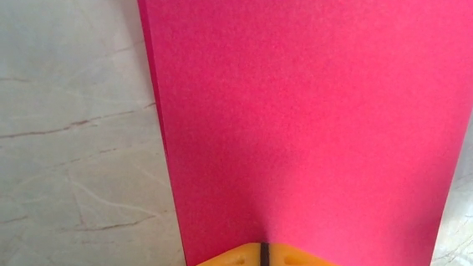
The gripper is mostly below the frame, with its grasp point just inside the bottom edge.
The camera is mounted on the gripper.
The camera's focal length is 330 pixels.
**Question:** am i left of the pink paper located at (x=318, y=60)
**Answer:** Yes.

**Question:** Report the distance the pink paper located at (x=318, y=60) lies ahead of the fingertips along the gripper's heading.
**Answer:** That'd be 16 millimeters.

